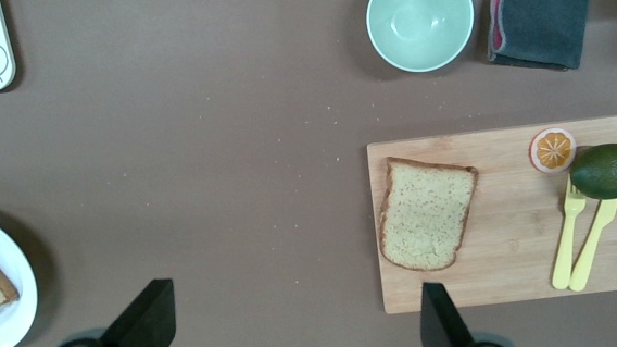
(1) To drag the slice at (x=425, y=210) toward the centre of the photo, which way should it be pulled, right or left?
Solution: left
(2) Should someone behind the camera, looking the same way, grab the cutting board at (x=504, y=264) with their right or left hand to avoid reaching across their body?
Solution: right
